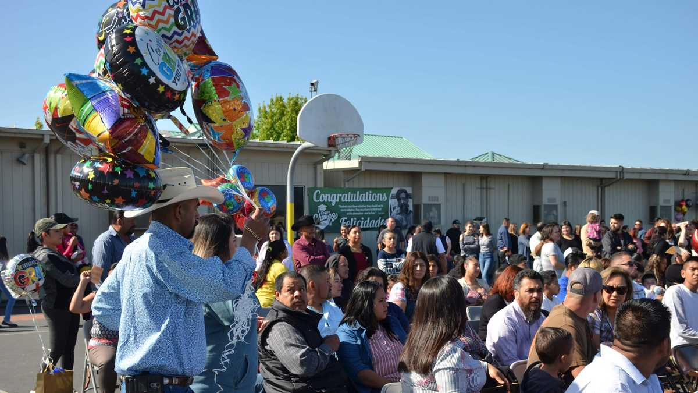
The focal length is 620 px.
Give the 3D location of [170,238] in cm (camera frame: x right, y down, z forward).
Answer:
(-85, 20, 296)

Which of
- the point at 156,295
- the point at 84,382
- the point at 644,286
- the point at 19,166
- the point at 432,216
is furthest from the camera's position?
the point at 432,216

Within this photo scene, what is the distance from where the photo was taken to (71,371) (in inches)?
195

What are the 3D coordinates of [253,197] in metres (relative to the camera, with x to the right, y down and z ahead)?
(-0.88, 0.01, 5.73)

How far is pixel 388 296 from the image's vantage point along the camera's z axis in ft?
22.5

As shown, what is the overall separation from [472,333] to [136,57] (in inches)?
111

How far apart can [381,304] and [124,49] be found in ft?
8.74

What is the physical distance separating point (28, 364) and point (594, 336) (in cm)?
673

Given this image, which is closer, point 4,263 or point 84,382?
point 84,382

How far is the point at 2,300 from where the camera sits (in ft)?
42.5

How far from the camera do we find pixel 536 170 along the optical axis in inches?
802

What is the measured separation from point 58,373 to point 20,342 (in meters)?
5.21

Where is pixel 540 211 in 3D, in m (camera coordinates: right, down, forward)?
(6.38, 0.48, 20.62)

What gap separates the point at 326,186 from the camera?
1773 cm

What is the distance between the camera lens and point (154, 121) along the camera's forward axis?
3.66m

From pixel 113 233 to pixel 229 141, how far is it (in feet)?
5.90

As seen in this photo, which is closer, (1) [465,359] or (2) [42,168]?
(1) [465,359]

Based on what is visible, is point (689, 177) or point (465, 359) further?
point (689, 177)

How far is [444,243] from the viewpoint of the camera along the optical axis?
50.4 ft

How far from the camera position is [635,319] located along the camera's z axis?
2.76m

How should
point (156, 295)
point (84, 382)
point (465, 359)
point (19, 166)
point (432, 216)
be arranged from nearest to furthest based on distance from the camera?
point (156, 295) → point (465, 359) → point (84, 382) → point (19, 166) → point (432, 216)

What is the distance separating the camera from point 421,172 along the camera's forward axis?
17953 mm

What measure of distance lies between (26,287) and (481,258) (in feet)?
37.3
